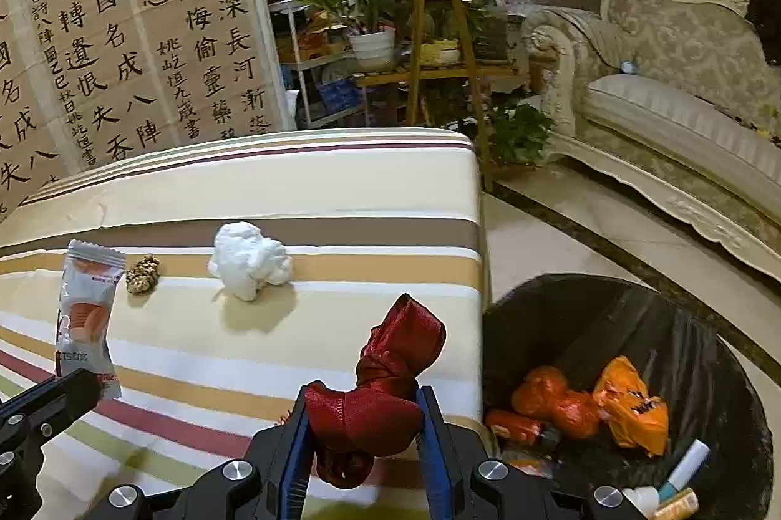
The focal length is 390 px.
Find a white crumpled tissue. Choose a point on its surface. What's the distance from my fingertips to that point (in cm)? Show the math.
Where the fingertips would meet: pixel (371, 410), depth: about 12.9 cm
White crumpled tissue: pixel (249, 267), depth: about 19.7 cm
Ahead = object depth - fingertip depth = 19.7 - 12.9 = 6.8 cm
Right of the fingertips: about -6.4 cm
Down from the fingertips: about -5.6 cm
Straight-line distance = sqrt(ahead^2 + right^2 + down^2) = sqrt(6.8^2 + (-6.4)^2 + (-5.6)^2) = 10.9 cm
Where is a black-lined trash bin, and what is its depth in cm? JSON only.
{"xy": [697, 338], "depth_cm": 24.3}
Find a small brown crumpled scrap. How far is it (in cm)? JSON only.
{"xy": [143, 274], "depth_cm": 23.4}
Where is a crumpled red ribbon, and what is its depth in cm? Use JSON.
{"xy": [385, 378], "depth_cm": 11.6}
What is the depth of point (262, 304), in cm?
21.1
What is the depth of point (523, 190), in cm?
137.6
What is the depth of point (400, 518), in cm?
12.5
